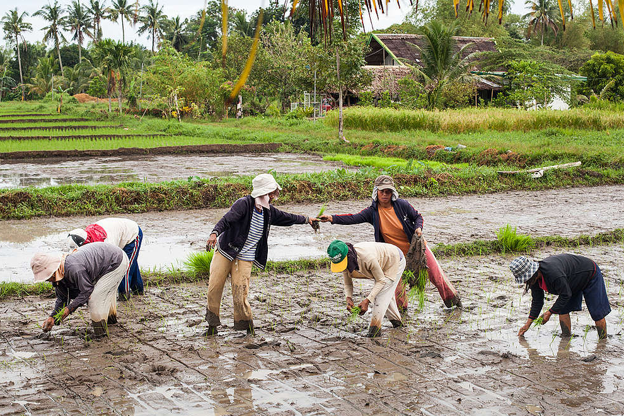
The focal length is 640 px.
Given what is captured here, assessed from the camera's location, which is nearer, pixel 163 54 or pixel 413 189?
pixel 413 189

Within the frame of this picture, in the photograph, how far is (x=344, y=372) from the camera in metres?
4.76

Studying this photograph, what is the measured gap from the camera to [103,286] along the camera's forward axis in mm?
5344

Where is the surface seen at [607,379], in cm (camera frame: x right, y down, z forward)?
(210, 121, 457)

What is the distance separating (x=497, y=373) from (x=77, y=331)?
11.5 ft

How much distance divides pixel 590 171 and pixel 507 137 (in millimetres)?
6522

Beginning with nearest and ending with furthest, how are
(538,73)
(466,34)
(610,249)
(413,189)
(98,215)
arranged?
(610,249) < (98,215) < (413,189) < (538,73) < (466,34)

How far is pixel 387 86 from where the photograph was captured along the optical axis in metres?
34.2

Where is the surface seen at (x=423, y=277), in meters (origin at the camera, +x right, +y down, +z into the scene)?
(1.13, 0.69, 6.47)

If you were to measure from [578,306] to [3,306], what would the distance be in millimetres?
5365

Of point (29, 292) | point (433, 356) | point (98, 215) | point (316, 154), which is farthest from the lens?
point (316, 154)

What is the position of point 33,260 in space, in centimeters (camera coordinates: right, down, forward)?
(-209, 39, 481)

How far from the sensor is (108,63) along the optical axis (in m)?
35.1

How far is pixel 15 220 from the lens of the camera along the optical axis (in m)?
11.0

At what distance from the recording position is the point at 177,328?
570cm

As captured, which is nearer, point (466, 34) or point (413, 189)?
point (413, 189)

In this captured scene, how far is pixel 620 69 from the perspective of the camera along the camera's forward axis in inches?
1275

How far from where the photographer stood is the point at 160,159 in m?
21.0

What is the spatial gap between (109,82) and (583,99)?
25.7m

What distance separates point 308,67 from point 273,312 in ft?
74.6

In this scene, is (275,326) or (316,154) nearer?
(275,326)

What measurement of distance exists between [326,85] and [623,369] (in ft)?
67.7

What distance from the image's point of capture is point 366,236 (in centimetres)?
976
